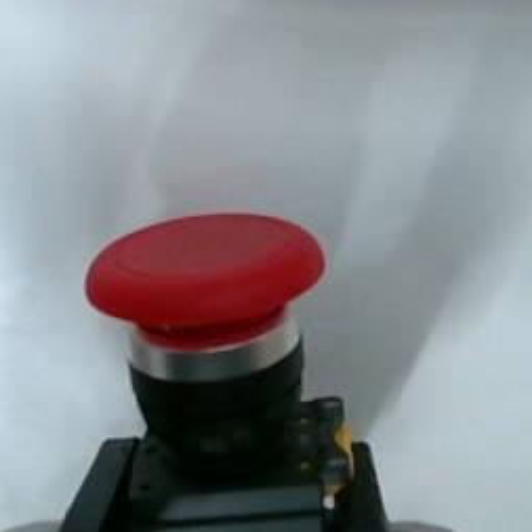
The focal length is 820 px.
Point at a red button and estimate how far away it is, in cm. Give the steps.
Pixel: (215, 278)
Edges: (89, 297), (323, 263)
Size in pixels = √((323 − 89)² + (297 − 263)²) = 236 px
Actual size ≈ 3.8 cm
Depth = focal length × actual size ÷ size in pixels = 820 × 3.8 ÷ 236 = 13.2 cm
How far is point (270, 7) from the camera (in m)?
0.137
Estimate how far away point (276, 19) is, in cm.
13.9
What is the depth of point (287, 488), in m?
0.131
